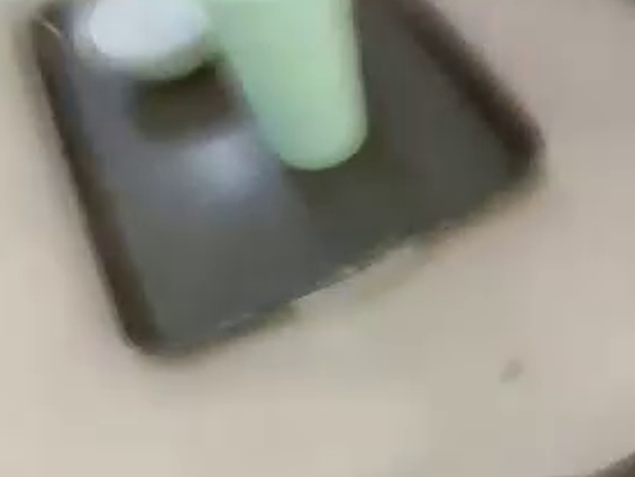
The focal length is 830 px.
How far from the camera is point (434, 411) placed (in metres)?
0.443

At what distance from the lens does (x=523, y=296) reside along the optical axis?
1.535 feet

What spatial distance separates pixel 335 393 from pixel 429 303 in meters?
0.076

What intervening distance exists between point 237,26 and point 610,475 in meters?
0.297

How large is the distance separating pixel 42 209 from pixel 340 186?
0.739 feet

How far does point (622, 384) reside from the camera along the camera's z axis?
426 millimetres

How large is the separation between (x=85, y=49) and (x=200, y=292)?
280 mm

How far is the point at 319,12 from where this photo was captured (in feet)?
1.417

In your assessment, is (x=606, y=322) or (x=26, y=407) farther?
(x=26, y=407)

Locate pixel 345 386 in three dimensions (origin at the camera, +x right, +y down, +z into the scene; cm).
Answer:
(1.5, 8.3, 46.3)

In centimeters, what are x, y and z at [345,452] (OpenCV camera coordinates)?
(1.4, 11.6, 44.1)

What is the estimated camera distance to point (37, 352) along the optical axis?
20.59 inches

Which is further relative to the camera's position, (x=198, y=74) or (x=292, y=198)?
(x=198, y=74)

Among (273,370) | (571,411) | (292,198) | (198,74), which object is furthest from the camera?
(198,74)

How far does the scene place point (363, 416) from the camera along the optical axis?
45.0 cm

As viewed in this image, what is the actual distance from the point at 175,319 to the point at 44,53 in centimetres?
30.0

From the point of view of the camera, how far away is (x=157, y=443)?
18.44 inches

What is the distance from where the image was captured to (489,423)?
1.416 feet

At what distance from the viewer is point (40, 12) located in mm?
697

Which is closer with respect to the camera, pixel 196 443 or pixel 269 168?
pixel 196 443

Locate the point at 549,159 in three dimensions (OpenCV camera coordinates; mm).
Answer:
(147, -52, 517)

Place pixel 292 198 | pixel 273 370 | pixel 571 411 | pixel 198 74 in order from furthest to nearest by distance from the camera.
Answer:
pixel 198 74, pixel 292 198, pixel 273 370, pixel 571 411

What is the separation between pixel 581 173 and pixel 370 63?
175 millimetres
